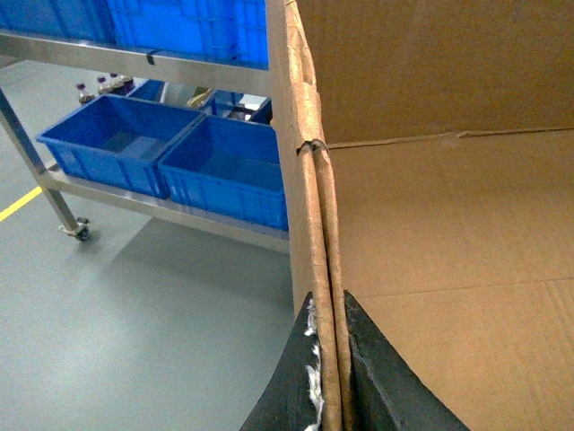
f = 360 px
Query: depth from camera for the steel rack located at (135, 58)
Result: The steel rack located at (135, 58) sits 82.2 cm from the camera.
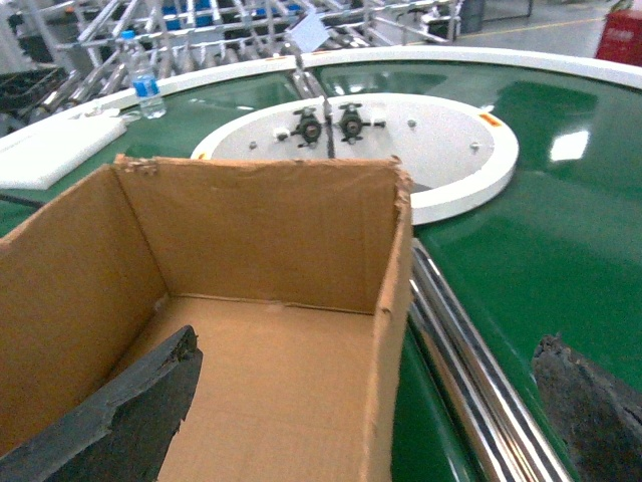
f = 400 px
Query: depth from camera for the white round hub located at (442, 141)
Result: The white round hub located at (442, 141) sits 98.3 cm from the camera.
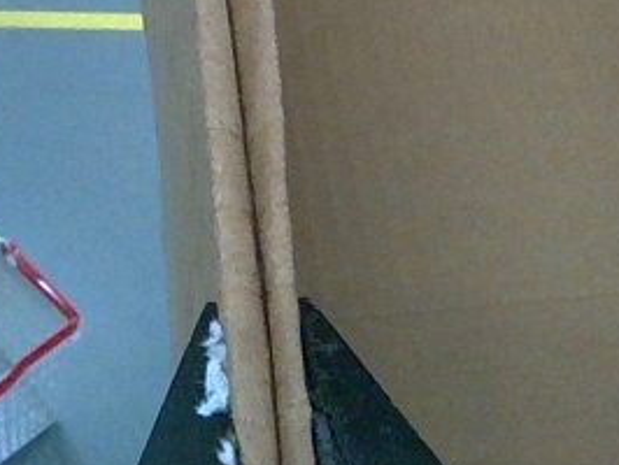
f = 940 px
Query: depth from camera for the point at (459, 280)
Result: The point at (459, 280) sits 28.5 cm from the camera.
